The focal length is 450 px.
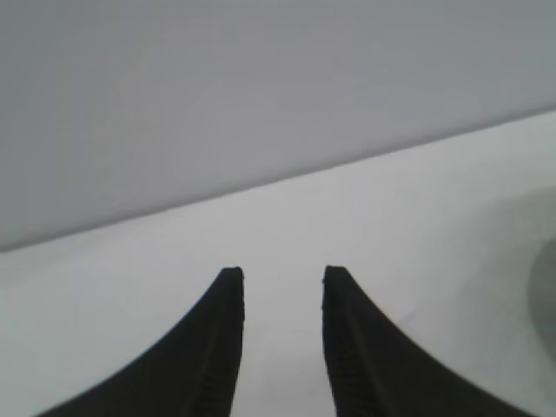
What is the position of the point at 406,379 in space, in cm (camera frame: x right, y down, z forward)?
(1.9, 2.9, 7.1)

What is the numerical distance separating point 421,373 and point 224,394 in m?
0.04

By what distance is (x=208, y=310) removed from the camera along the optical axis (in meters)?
0.10

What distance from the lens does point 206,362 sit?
0.249 ft

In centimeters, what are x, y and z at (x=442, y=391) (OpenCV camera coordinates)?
(2.4, 2.9, 6.8)

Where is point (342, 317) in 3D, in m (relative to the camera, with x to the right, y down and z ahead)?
(0.013, 0.026, 0.095)

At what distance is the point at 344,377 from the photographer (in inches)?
3.67

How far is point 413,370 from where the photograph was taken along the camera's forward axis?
0.07m

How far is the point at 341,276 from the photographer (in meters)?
0.12

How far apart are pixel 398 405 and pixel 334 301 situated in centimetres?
4.0

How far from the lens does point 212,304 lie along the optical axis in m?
0.10

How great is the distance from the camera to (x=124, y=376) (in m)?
0.07

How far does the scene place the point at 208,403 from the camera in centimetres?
7.3

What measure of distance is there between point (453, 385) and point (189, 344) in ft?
0.15

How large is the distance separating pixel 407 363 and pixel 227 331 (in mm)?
37

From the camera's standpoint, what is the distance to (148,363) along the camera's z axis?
7.6 cm
